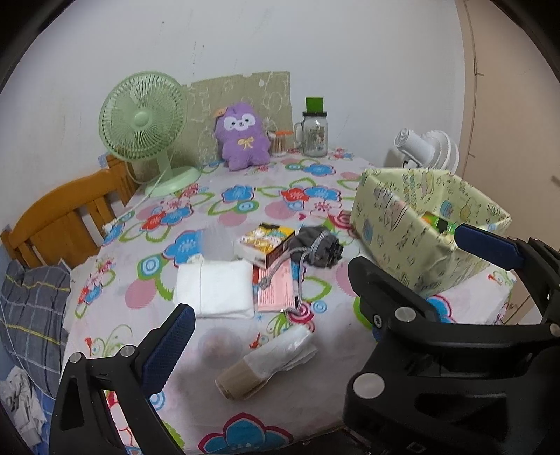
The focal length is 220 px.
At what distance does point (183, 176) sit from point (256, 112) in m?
0.317

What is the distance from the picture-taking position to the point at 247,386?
15.0 cm

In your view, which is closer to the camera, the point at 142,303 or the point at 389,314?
the point at 389,314

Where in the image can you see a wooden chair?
[63,217]

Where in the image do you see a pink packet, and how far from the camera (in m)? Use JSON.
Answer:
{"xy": [274, 290], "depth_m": 0.234}

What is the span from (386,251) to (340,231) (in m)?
0.102

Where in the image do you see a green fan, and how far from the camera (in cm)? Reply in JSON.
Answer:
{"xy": [143, 119], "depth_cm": 32.7}

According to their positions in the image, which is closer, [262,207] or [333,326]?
[333,326]

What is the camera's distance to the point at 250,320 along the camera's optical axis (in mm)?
217

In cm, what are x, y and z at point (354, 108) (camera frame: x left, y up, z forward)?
(-27.5, 52.0, 67.2)

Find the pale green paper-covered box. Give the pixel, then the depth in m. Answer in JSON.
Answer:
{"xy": [420, 224], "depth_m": 0.167}

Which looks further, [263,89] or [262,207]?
[263,89]

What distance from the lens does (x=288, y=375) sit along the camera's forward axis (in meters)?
0.169

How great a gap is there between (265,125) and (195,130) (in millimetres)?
231

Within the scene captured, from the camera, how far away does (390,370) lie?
1.77 inches

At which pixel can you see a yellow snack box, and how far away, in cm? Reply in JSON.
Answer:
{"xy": [267, 239], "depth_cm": 26.7}

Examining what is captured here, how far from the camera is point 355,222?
0.302m

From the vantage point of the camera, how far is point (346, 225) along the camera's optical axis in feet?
1.095

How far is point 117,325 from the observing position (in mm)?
205

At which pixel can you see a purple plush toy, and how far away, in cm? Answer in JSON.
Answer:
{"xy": [242, 136], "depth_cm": 52.9}

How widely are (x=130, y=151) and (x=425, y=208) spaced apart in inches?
24.18

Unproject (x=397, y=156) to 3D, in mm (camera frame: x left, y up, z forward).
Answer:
(-545, 418, 852)

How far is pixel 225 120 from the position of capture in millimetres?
529
